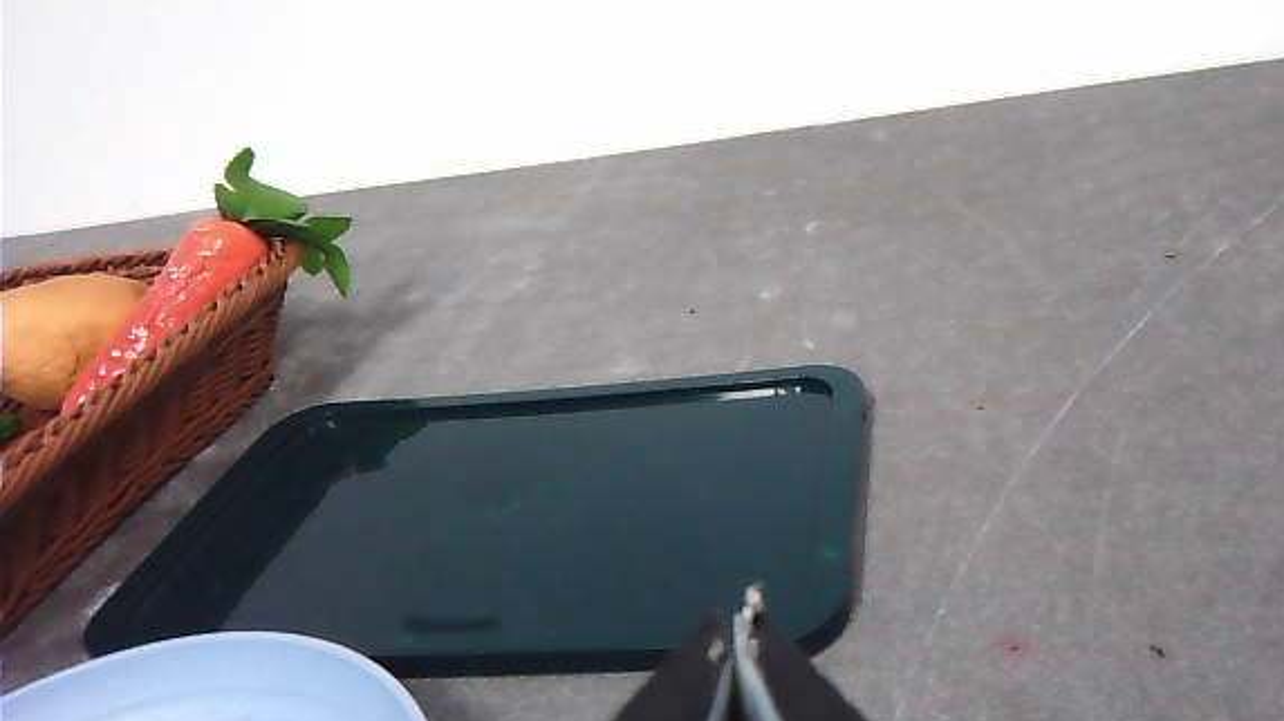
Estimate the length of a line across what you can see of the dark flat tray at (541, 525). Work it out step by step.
Physical span: about 27.2 cm
Edge pixels: (143, 563), (867, 507)
Apparent span = sqrt((867 - 143)^2 + (563 - 507)^2) = 726 px
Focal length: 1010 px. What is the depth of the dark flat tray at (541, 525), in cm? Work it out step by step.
Depth = focal length * physical span / apparent span = 1010 * 27.2 / 726 = 37.8 cm
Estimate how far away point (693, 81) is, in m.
0.720
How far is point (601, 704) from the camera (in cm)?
29.2
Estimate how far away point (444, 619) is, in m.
0.330
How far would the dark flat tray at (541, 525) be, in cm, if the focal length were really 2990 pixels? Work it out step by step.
Depth = focal length * physical span / apparent span = 2990 * 27.2 / 726 = 112.0 cm
